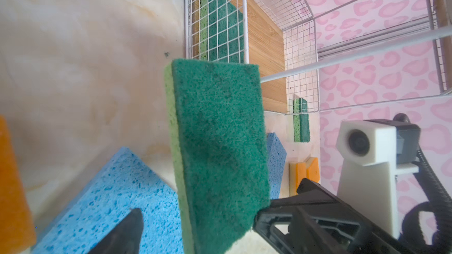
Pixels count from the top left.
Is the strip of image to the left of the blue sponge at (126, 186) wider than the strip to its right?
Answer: no
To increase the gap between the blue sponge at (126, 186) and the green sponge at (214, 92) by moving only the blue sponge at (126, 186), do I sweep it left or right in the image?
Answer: left
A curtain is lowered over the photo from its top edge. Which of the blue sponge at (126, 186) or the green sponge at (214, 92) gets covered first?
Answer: the green sponge
